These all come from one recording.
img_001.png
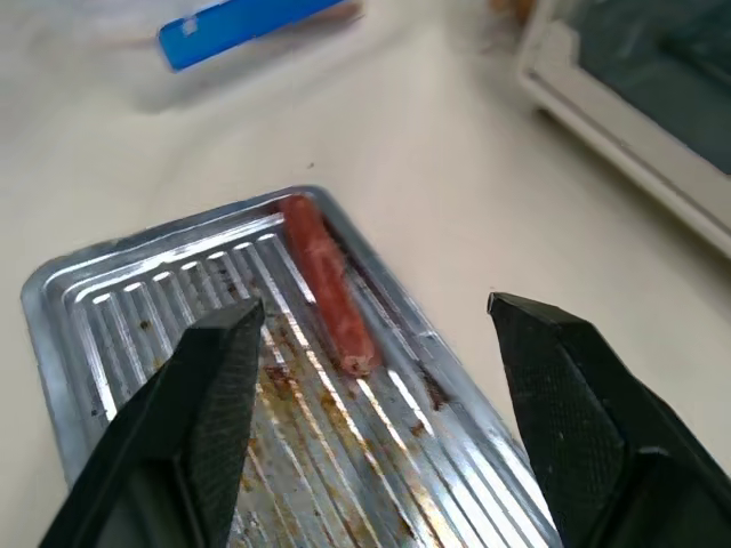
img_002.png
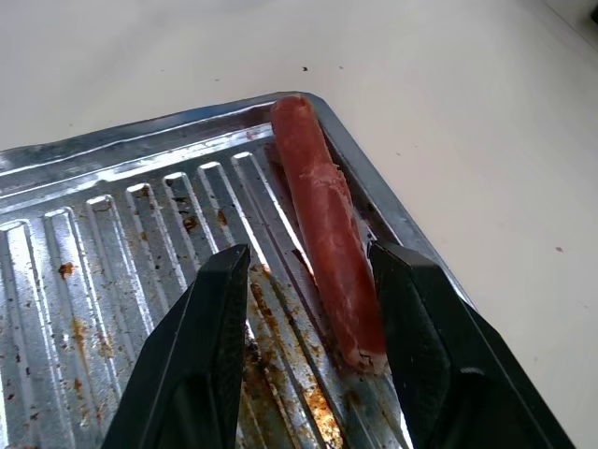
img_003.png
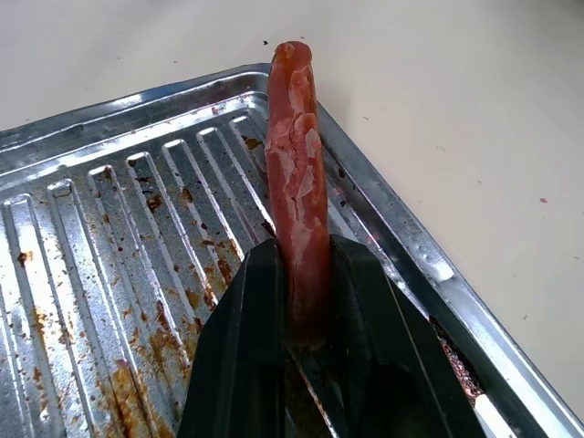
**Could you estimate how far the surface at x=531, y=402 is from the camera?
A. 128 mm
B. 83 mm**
B.

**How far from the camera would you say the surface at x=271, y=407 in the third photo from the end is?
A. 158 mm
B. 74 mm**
A.

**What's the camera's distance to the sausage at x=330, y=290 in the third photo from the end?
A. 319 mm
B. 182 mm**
B.

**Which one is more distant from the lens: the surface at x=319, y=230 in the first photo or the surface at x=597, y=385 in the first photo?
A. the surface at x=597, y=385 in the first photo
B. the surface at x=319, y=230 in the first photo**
B.

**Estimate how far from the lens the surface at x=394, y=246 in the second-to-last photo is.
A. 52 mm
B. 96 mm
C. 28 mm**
B.

